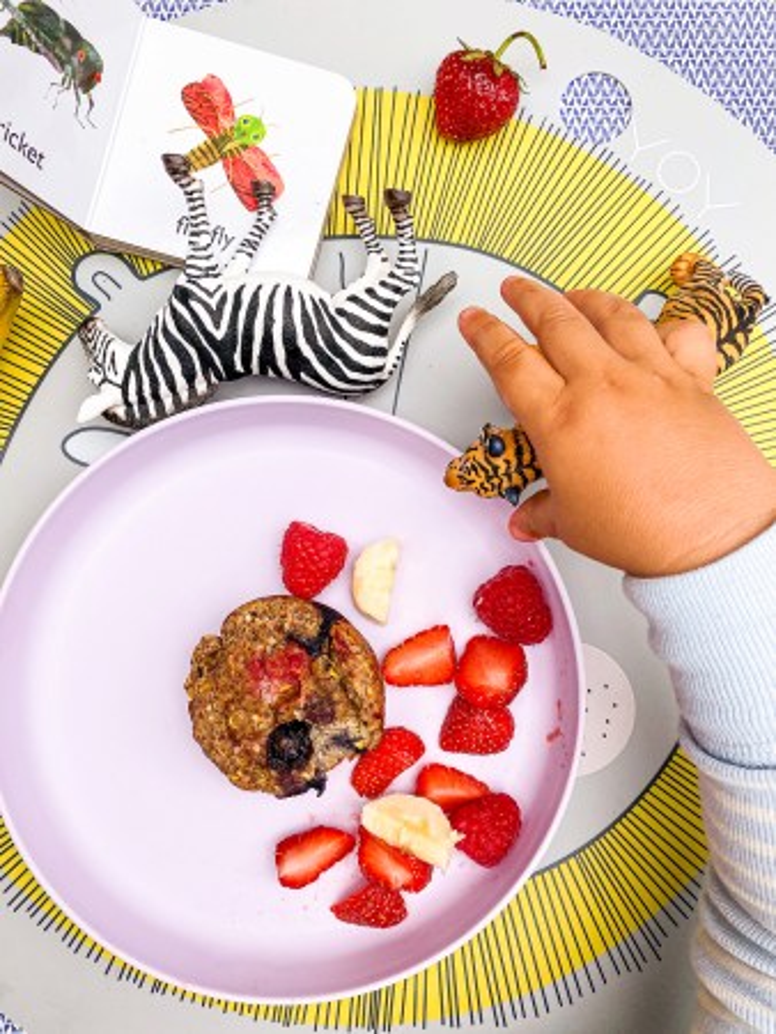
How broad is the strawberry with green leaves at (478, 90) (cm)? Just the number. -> 2.9
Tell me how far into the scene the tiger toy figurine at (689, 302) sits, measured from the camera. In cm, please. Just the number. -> 60.3
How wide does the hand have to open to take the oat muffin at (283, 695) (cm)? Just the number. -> 6.2
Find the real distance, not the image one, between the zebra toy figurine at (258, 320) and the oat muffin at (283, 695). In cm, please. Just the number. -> 12.2
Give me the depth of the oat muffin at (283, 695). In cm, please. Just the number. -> 59.2
